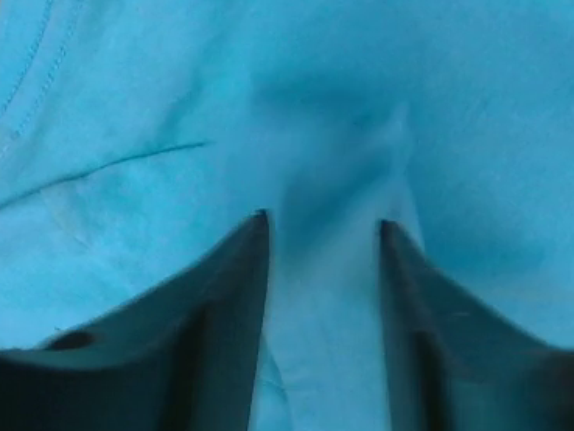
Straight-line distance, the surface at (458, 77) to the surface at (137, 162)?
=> 10.6 cm.
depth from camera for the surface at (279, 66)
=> 18.5 cm.
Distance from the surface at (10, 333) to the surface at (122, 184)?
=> 6.5 cm.
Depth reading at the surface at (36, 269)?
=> 21.1 cm.
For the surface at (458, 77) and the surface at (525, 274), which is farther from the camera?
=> The surface at (525, 274).
